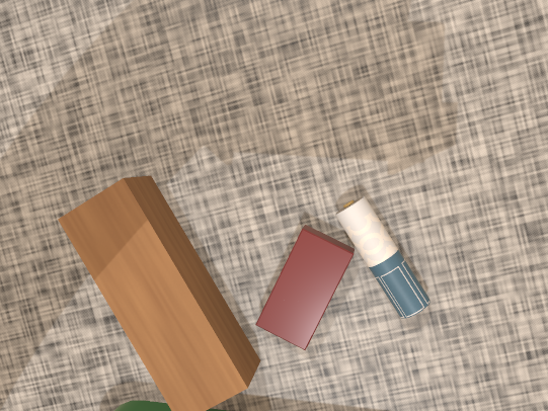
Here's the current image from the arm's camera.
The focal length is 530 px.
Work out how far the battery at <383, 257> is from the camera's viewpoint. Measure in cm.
26.7 cm
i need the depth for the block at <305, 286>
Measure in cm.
27.6 cm
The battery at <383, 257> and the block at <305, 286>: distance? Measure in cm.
4.3 cm
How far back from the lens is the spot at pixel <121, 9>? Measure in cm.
29.5 cm
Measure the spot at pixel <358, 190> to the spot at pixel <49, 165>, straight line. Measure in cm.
17.8 cm
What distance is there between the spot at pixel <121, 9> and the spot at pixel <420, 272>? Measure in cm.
22.0 cm
